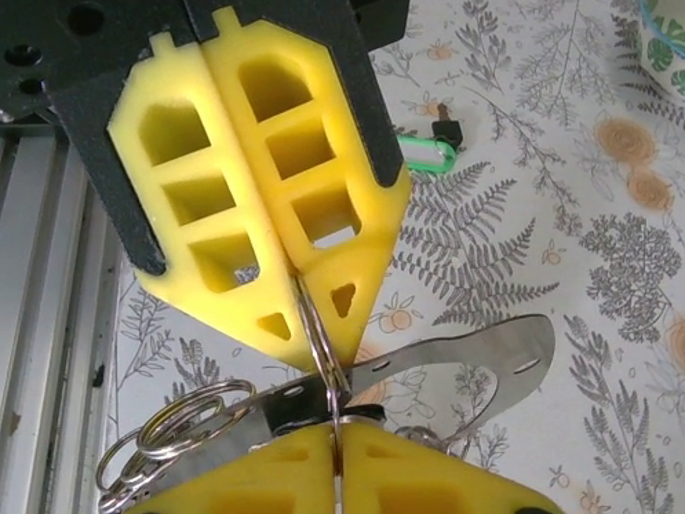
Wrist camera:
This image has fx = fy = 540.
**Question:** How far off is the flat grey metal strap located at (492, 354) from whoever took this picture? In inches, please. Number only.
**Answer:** 5.5

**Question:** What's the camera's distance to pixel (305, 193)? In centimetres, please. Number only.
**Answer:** 9.3

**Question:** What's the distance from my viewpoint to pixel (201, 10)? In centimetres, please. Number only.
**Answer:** 8.7

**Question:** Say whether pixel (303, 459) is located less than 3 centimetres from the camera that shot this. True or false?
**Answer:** False.

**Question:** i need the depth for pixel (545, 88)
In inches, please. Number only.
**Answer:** 15.0

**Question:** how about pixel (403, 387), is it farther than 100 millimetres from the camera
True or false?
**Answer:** True.

